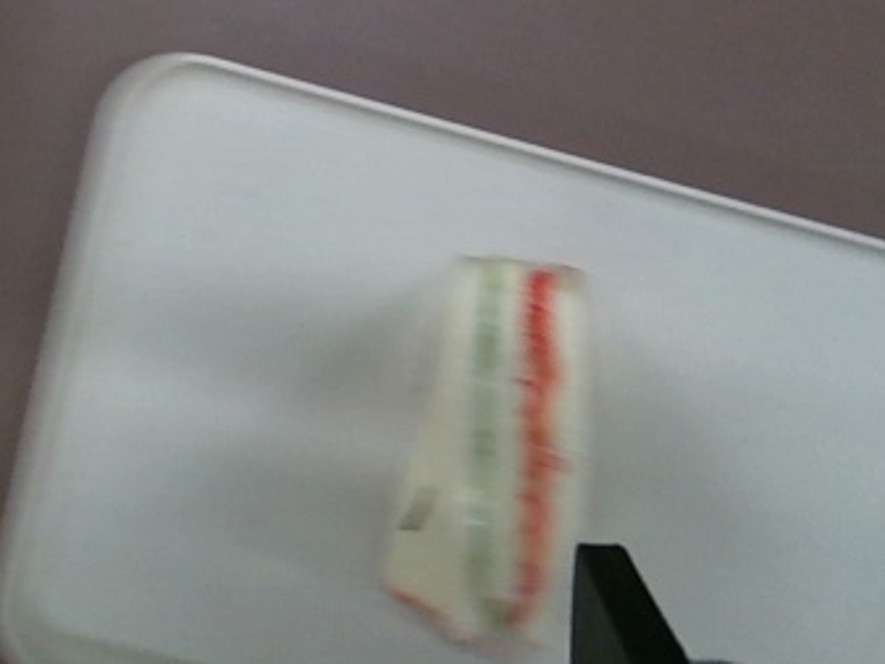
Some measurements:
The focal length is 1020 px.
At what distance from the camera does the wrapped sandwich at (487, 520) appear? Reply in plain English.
Measured from the camera, the wrapped sandwich at (487, 520) is 15.8 inches away.

